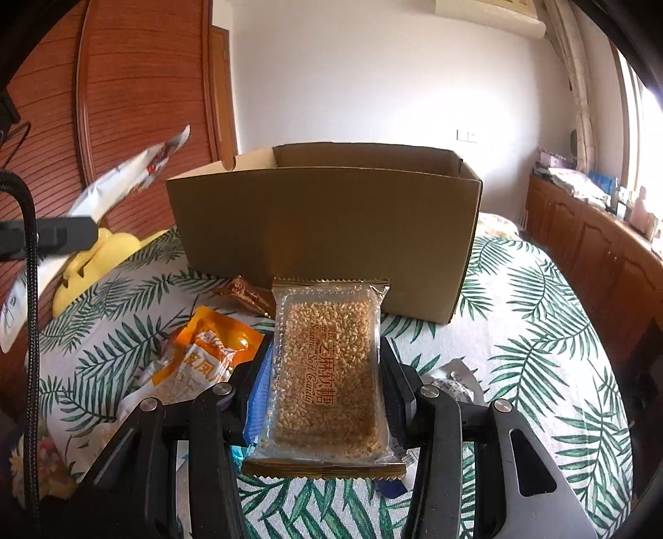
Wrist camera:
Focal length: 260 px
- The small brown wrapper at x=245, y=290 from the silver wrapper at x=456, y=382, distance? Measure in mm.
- 181 mm
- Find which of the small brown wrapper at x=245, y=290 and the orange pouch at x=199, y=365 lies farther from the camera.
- the small brown wrapper
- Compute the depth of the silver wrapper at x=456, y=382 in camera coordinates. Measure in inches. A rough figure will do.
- 5 in
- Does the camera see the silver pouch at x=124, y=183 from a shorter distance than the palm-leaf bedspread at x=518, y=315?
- yes
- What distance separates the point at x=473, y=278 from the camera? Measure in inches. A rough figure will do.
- 10 in
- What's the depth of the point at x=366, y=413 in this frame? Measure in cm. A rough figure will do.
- 8 cm
